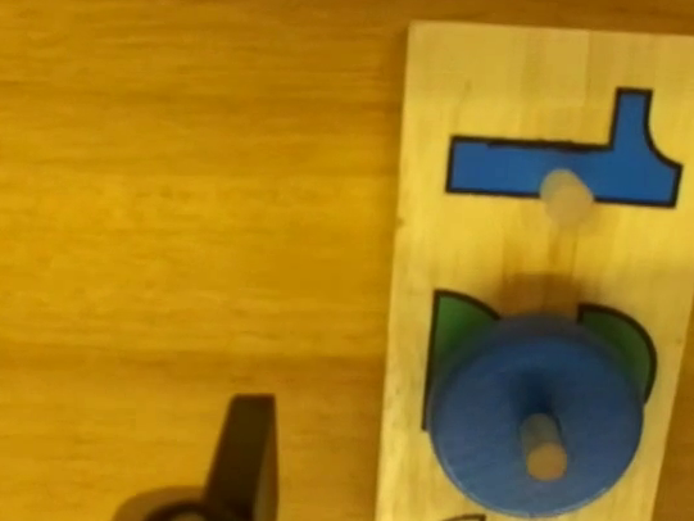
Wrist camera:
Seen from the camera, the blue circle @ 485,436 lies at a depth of 0.167 meters.
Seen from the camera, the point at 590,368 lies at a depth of 0.162 meters.
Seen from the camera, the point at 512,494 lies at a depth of 0.169 meters.
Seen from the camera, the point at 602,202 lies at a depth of 0.167 meters.
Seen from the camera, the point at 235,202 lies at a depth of 0.174 meters.
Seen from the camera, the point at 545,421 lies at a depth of 0.162 meters.
